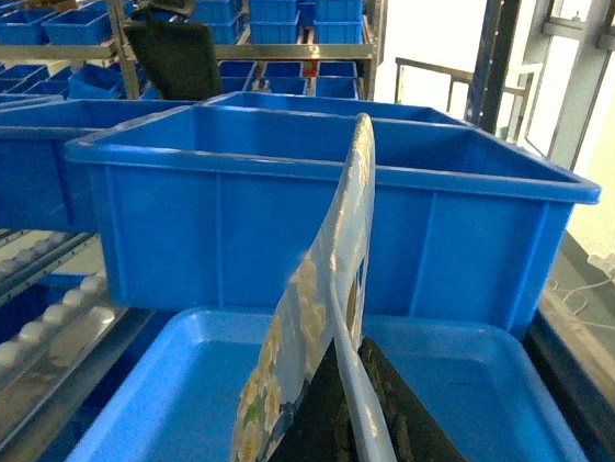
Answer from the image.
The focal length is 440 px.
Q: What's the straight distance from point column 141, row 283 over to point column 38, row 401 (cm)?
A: 14.0cm
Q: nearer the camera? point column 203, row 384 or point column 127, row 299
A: Point column 203, row 384
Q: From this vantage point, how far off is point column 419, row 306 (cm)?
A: 46.0cm
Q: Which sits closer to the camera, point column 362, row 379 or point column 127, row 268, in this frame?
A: Point column 362, row 379
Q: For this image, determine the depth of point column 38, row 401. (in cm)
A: 37.6cm
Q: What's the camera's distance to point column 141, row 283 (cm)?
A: 46.5cm
